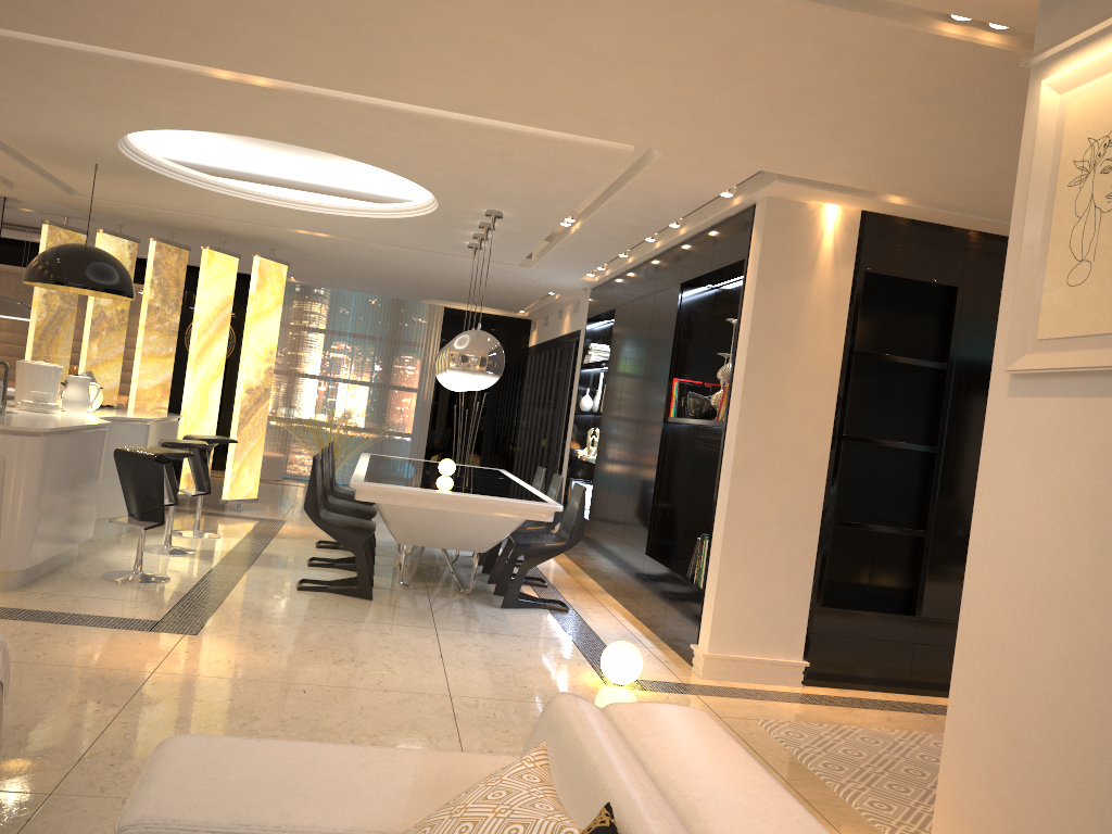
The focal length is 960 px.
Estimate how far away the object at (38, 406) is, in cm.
633.2
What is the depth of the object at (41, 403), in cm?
633.1
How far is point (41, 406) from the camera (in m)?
6.316
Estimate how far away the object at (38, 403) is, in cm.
633.1
